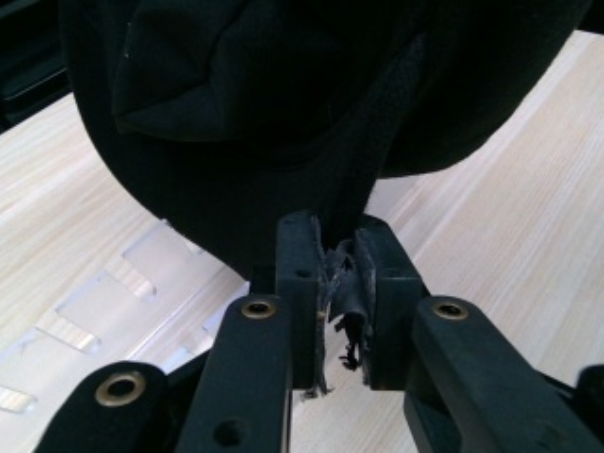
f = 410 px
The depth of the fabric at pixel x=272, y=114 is 133 mm.
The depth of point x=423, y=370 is 75 mm.
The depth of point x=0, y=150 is 392 mm.
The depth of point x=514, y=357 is 61 mm.
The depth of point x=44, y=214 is 329 mm.
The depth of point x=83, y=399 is 55 mm.
